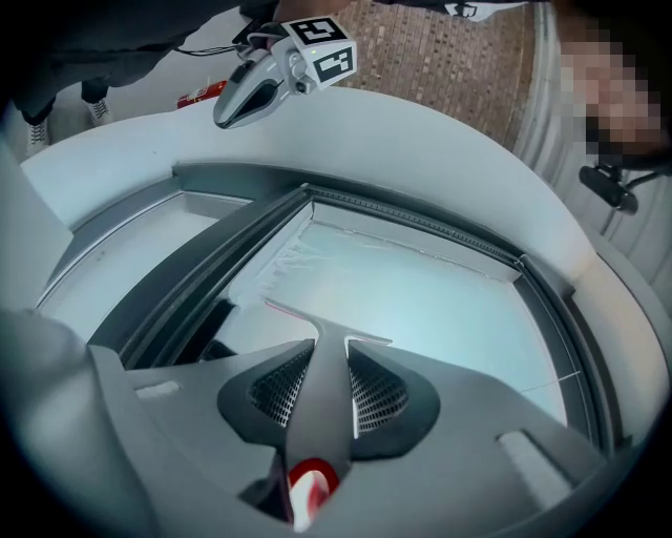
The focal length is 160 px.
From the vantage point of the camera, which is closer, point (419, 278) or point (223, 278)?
point (223, 278)

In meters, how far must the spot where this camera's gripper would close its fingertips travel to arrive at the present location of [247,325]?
0.134

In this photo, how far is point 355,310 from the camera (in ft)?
0.789

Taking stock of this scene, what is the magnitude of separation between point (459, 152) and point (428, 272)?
0.356m

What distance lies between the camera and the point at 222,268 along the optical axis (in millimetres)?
171

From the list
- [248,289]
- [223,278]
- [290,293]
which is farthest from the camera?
[290,293]

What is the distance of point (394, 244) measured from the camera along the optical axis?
1.375 feet

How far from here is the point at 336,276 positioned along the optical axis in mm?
287

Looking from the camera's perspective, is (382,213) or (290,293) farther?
(382,213)

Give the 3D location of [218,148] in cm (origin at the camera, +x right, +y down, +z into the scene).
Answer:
(-42.6, -42.8, 43.4)

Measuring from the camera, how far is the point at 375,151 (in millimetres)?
382

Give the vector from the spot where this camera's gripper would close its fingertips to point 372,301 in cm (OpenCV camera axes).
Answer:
(7.2, 1.0, 15.4)

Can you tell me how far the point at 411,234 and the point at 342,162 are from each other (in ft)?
0.935

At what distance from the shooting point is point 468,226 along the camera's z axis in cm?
39.0

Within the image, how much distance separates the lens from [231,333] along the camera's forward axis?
0.534ft

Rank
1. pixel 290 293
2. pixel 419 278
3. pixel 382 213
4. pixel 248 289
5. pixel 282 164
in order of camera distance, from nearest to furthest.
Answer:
pixel 248 289 < pixel 290 293 < pixel 419 278 < pixel 382 213 < pixel 282 164

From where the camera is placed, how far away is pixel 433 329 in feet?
0.767

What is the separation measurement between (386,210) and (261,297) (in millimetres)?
353

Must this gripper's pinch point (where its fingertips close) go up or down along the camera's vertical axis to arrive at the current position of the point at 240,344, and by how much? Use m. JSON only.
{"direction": "down", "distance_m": 0.042}

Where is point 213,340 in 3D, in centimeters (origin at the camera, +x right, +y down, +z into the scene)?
(-12.3, 7.9, 13.0)

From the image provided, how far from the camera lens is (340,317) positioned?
8.90 inches

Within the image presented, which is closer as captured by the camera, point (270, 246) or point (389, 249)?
point (270, 246)

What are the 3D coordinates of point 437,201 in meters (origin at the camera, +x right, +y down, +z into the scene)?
(0.315, -0.192, 0.416)

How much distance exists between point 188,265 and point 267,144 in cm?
46.7

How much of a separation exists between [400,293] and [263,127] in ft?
1.988

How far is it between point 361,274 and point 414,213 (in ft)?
0.800

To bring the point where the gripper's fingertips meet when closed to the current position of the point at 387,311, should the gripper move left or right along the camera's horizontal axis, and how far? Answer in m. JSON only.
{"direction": "right", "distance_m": 0.096}
